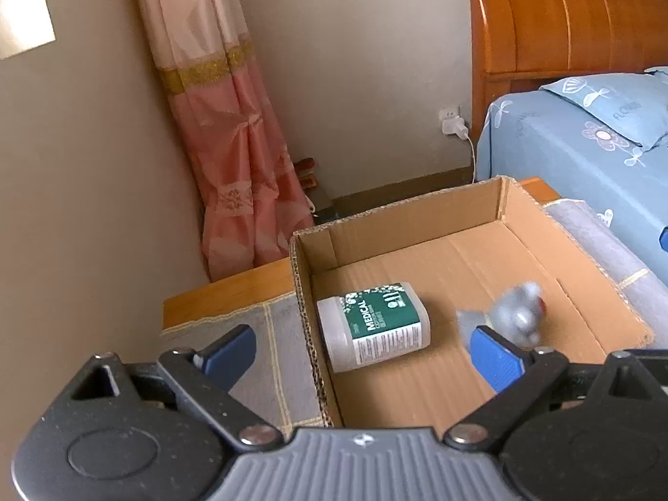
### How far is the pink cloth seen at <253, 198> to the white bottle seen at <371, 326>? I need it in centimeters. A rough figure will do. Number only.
65

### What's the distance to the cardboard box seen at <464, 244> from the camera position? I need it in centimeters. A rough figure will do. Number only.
40

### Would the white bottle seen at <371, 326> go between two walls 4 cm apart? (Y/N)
N

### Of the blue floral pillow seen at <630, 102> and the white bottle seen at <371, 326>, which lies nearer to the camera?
white bottle

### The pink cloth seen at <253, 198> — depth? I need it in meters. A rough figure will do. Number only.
0.84

